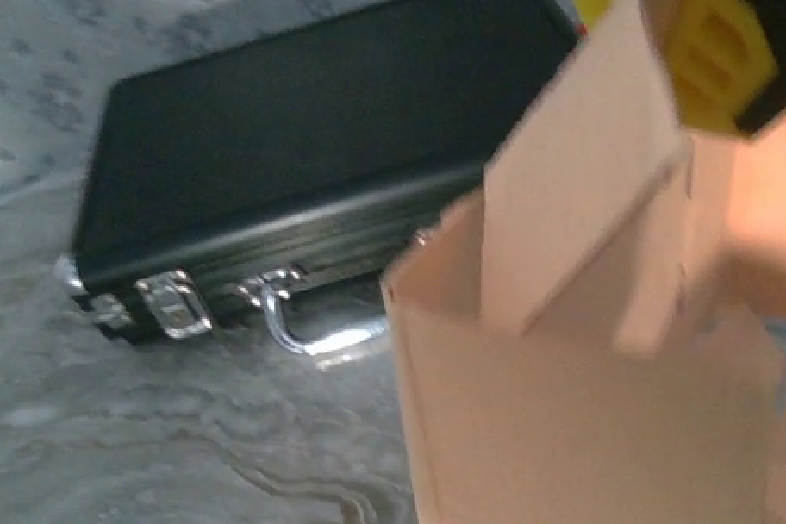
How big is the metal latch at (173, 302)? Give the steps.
Real size ~ 3.8 cm
Edges: (159, 274), (192, 337)
Size in pixels = sqrt((192 - 159)**2 + (337 - 274)**2) = 71 px
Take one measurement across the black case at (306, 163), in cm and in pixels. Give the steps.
Real size ~ 24.6 cm
Edges: (75, 232), (534, 96)
Size in pixels = sqrt((534 - 75)**2 + (232 - 96)**2) = 479 px
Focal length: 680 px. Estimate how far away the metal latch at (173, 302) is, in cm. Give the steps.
Distance = focal length * real size / size in pixels = 680 * 3.8 / 71 = 36.4 cm
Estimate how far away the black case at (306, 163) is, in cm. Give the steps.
Distance = focal length * real size / size in pixels = 680 * 24.6 / 479 = 34.9 cm
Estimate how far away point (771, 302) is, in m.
0.28
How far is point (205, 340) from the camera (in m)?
0.37
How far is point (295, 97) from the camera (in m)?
0.39
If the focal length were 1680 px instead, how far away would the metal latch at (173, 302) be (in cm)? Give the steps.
Distance = focal length * real size / size in pixels = 1680 * 3.8 / 71 = 89.9 cm
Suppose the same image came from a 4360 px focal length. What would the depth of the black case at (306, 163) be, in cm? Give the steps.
Distance = focal length * real size / size in pixels = 4360 * 24.6 / 479 = 223.9 cm
